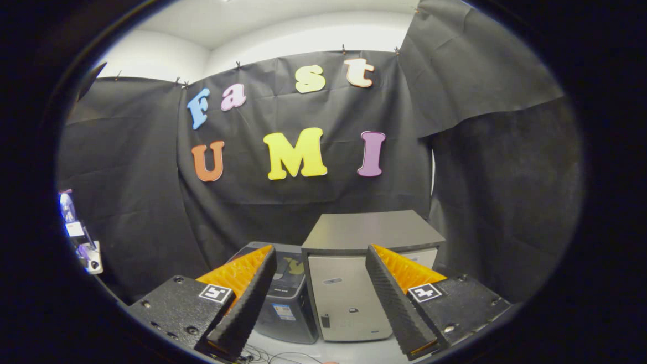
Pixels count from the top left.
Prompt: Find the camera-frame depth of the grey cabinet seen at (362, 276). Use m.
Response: Its depth is about 0.33 m.

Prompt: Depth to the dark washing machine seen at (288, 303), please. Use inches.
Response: 18 in.

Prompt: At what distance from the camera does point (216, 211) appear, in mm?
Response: Its depth is about 1017 mm.

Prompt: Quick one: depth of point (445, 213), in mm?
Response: Depth: 753 mm.

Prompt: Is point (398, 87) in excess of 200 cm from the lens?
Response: nope

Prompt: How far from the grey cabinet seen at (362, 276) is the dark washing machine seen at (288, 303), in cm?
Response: It comes to 36 cm.

